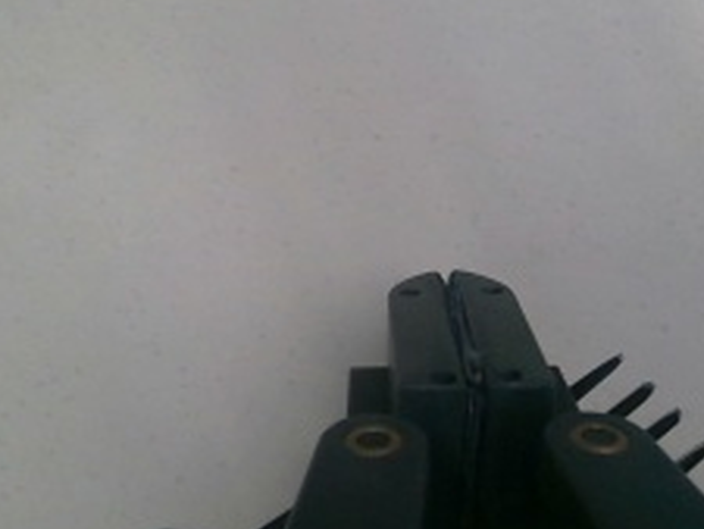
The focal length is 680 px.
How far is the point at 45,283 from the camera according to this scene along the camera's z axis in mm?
115

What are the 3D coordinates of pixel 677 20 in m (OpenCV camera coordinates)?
(0.066, -0.050, 0.136)

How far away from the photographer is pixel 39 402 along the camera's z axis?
109mm

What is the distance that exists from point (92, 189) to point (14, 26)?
0.036 metres

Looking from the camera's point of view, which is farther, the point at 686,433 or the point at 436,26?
the point at 436,26

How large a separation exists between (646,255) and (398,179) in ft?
0.154

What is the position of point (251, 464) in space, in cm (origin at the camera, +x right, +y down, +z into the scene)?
(-1.6, 3.2, 10.8)

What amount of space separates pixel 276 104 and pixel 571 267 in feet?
0.200

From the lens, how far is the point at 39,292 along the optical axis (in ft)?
0.376

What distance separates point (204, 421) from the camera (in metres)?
0.109

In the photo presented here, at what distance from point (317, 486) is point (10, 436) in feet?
0.220

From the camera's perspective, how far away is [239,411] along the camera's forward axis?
0.110 meters

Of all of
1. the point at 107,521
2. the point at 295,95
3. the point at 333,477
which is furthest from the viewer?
the point at 295,95

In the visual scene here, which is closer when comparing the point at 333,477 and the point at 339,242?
the point at 333,477

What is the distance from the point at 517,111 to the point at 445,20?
23mm

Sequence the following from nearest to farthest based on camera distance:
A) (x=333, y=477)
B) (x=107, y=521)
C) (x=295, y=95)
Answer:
(x=333, y=477) < (x=107, y=521) < (x=295, y=95)

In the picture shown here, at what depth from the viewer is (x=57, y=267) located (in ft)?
0.381

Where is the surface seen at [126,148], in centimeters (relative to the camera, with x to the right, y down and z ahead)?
(-4.0, -2.0, 12.3)

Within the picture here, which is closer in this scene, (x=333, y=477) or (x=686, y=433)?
(x=333, y=477)

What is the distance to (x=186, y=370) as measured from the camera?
0.112 metres

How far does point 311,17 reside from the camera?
13.3cm

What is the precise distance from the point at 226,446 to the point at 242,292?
0.083 ft

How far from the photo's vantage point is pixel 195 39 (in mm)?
130
